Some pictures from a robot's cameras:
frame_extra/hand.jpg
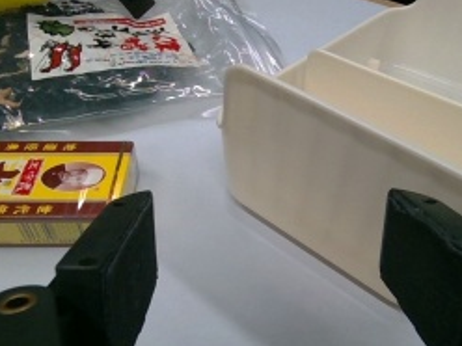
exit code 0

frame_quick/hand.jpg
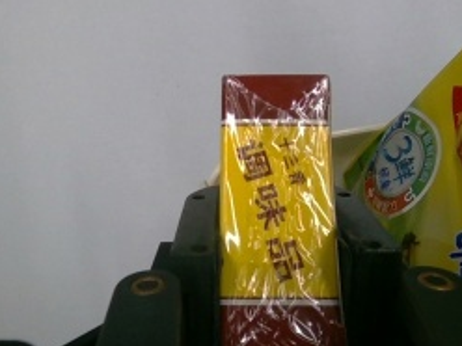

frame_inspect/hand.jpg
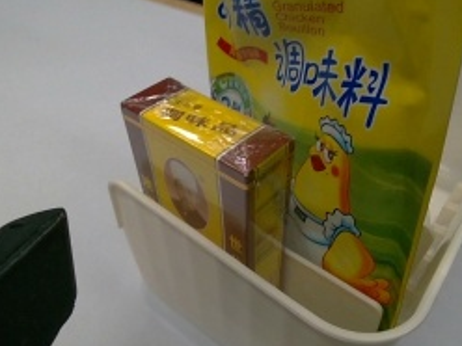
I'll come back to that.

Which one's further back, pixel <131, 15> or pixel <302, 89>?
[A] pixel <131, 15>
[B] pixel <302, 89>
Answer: A
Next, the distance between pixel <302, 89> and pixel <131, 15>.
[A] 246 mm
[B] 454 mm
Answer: B
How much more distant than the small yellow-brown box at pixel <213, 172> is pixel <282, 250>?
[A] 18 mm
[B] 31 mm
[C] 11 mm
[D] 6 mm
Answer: B
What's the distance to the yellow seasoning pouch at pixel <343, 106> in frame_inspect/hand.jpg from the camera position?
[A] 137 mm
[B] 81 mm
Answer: A
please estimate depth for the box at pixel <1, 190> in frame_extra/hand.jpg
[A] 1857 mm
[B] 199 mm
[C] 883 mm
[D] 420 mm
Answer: B
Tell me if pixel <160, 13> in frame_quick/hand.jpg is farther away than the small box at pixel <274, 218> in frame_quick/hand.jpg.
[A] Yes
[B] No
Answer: A
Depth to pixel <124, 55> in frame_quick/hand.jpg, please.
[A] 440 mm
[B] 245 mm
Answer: B
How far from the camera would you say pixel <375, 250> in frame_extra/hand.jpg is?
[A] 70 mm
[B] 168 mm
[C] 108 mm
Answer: B
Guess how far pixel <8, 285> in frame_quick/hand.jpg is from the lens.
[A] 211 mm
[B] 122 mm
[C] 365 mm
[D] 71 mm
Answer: A
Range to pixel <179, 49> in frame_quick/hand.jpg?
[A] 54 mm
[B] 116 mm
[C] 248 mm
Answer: C
